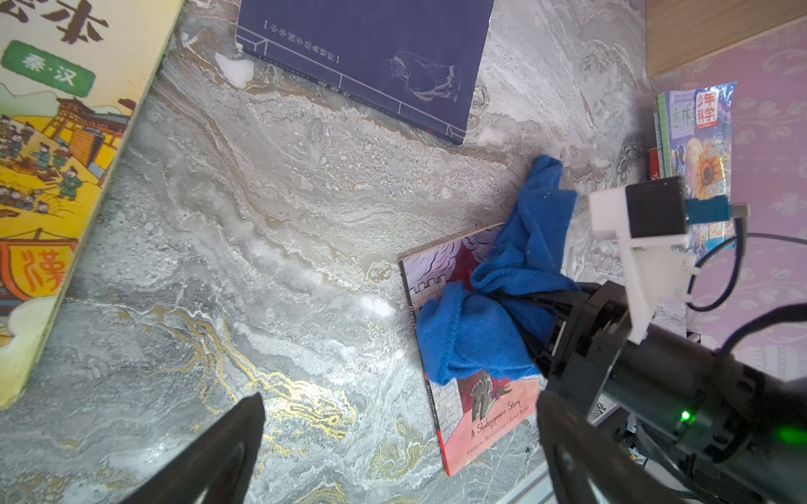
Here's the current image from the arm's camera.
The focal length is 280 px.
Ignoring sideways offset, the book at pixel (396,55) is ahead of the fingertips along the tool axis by 8.0 inches.
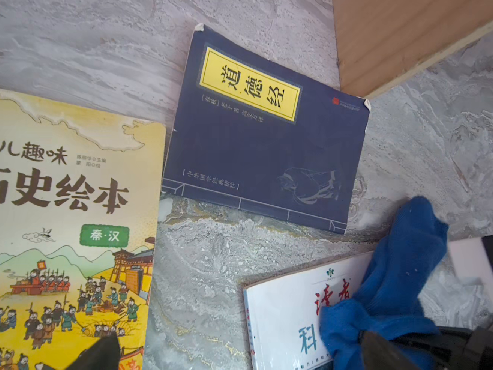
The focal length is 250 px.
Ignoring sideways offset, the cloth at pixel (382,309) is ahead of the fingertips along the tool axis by 4.2 inches.
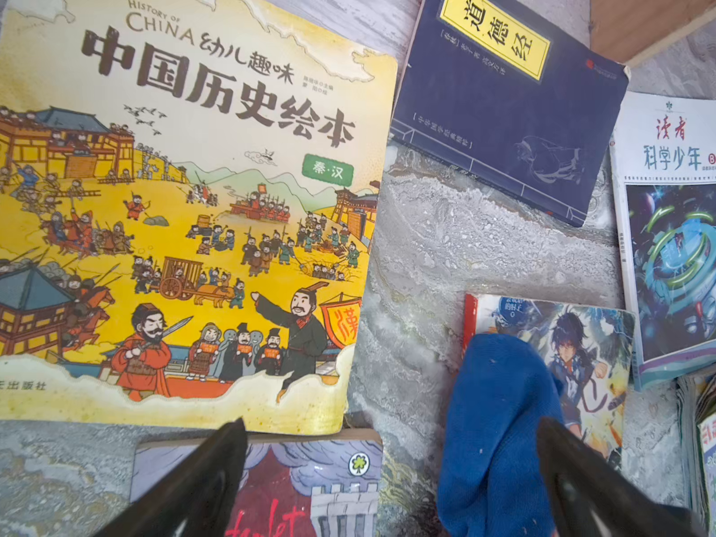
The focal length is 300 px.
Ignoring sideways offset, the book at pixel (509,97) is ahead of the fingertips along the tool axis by 7.7 inches.
